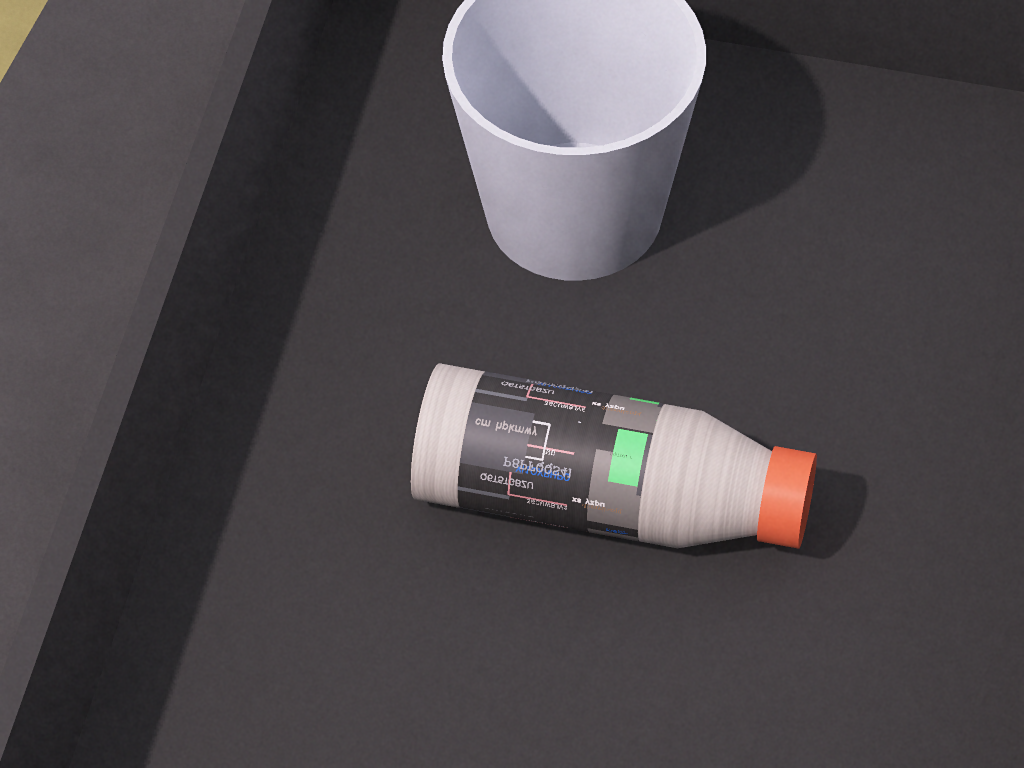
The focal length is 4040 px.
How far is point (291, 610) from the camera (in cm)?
125.9
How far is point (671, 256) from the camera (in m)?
1.339
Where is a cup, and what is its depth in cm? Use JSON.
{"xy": [574, 102], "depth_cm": 135.1}
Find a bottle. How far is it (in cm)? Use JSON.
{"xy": [602, 463], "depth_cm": 124.1}
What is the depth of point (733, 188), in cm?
135.6
